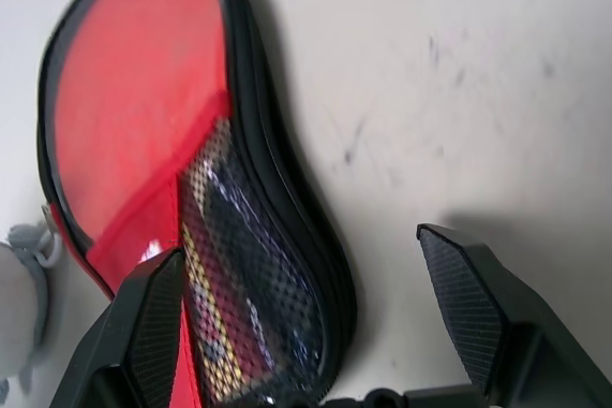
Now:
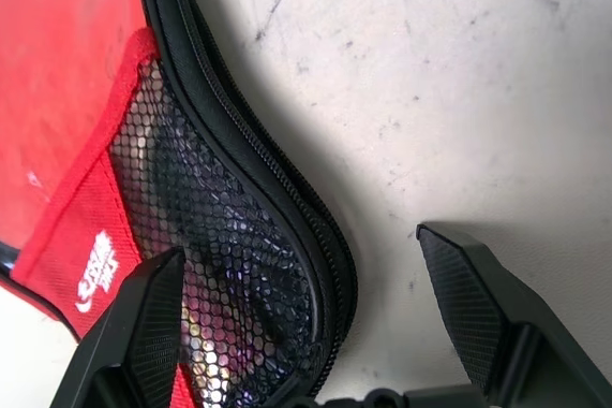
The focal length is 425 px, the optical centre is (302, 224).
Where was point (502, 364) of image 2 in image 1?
on the gripper
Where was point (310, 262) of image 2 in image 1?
moved
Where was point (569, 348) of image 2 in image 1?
on the gripper
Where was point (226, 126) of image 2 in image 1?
moved
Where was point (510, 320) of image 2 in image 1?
on the gripper
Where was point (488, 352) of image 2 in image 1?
on the gripper
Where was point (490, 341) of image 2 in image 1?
on the gripper
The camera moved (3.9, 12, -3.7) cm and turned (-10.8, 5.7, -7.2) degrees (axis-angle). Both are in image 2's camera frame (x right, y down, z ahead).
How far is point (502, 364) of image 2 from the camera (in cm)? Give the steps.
In image 1: it moves with the camera, so can't triangulate
Depth ≈ 8.7 cm
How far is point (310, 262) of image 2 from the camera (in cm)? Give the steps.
In image 1: it moved, so can't triangulate
Depth ≈ 12.3 cm
